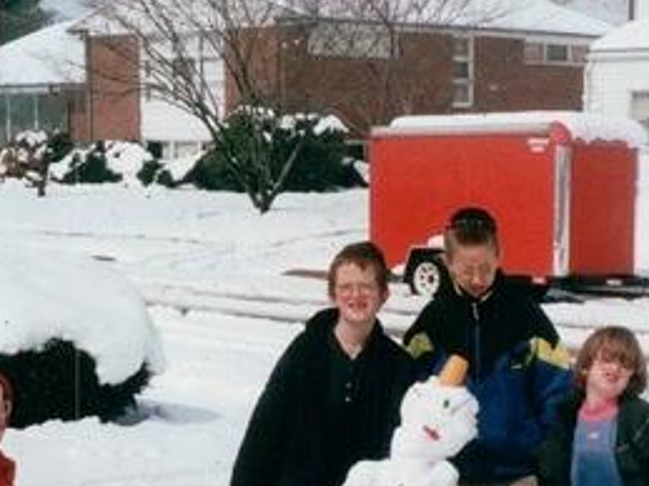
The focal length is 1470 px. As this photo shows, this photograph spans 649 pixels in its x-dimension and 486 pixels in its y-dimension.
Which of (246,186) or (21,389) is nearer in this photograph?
(21,389)

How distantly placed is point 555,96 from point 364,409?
4095 cm

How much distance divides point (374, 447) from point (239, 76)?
27.5m

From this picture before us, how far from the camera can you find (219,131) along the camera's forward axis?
1210 inches

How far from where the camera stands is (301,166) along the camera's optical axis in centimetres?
3081

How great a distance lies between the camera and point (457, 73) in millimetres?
41061

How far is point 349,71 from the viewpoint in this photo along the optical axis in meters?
33.7

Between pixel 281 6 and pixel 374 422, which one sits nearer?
pixel 374 422

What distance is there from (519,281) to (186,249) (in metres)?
19.6

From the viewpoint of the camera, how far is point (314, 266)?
22322 millimetres

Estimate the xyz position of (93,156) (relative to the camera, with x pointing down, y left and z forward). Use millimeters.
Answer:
(-2289, 6125, 40022)

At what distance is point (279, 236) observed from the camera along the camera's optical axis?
25635 millimetres

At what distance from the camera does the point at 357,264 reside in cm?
485

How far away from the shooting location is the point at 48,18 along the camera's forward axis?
2489 inches

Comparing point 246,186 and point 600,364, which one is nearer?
point 600,364

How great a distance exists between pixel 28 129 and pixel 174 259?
99.0 ft

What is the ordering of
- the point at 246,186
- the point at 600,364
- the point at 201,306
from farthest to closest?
the point at 246,186, the point at 201,306, the point at 600,364

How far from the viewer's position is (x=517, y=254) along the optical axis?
1878cm

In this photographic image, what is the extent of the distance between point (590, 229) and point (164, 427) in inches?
403

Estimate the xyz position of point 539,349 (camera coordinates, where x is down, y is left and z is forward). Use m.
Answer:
(0.37, -0.75, 5.08)

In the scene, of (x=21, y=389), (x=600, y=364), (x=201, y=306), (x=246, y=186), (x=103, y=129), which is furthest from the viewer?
(x=103, y=129)

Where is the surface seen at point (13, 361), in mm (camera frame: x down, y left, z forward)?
(745, 1929, 9309)

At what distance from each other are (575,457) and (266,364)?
8.38 m
